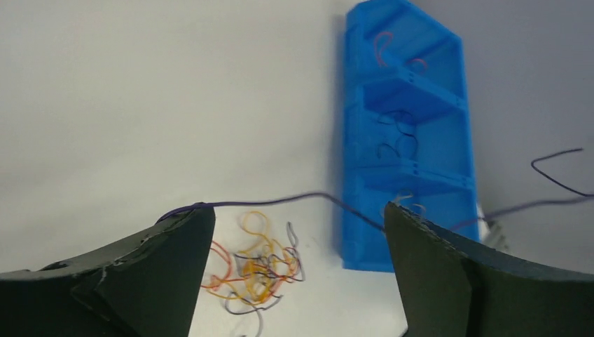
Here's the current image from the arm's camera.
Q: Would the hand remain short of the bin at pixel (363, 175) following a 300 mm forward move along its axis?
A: no
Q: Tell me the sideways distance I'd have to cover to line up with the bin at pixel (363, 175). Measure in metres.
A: 0.095 m right
